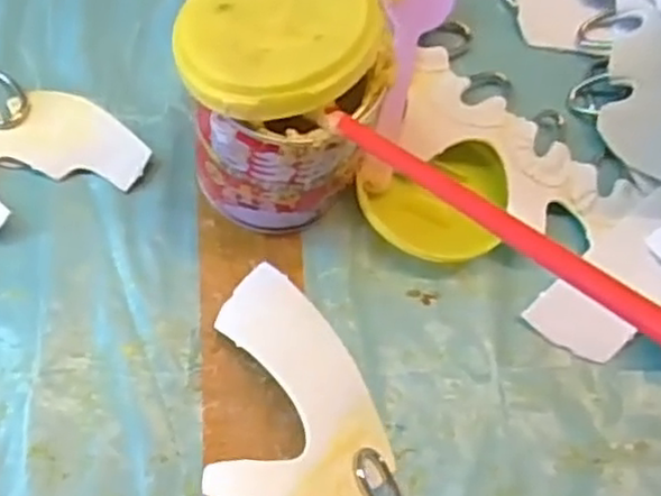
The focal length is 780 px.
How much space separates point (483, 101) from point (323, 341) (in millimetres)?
122

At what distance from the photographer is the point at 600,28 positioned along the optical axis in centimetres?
37.0

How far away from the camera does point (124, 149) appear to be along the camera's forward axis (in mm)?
315

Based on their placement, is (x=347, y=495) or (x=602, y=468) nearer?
(x=347, y=495)

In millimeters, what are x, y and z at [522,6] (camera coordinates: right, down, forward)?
(80, -101, 373)

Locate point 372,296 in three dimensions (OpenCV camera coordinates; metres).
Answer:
(0.015, 0.020, 0.314)

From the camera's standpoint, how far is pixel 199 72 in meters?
0.249

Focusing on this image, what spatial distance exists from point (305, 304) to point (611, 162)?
5.65 inches

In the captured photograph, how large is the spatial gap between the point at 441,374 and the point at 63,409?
0.478 feet

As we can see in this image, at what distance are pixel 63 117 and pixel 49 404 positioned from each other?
4.66 inches

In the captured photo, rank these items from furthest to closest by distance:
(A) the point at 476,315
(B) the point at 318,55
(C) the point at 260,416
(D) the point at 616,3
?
(D) the point at 616,3, (A) the point at 476,315, (C) the point at 260,416, (B) the point at 318,55

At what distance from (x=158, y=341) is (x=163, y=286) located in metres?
0.023

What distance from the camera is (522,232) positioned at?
19.1cm

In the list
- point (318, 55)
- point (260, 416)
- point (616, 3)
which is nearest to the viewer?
point (318, 55)

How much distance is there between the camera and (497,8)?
1.224 ft

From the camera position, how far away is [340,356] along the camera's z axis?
0.957ft

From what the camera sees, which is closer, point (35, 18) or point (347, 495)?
point (347, 495)

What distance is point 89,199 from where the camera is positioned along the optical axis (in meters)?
0.311

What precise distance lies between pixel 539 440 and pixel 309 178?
0.133 m

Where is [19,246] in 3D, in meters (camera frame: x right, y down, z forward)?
(-0.123, -0.001, 0.297)

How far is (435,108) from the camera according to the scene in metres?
0.335

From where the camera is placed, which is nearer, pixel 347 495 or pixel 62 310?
pixel 347 495

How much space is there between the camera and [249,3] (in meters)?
0.261
